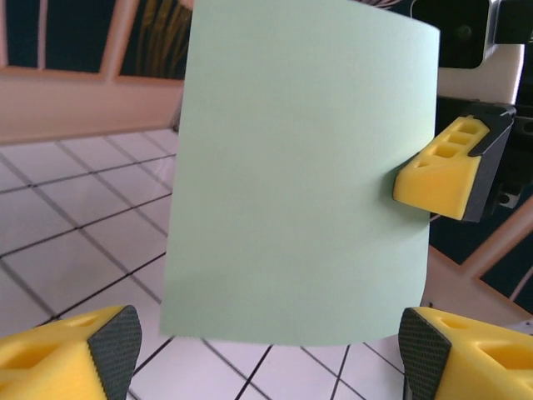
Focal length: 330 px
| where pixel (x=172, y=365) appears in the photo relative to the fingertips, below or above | Below |
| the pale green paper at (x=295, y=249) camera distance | 16 cm |
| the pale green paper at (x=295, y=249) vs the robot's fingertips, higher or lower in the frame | Higher |
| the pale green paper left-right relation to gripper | Right |
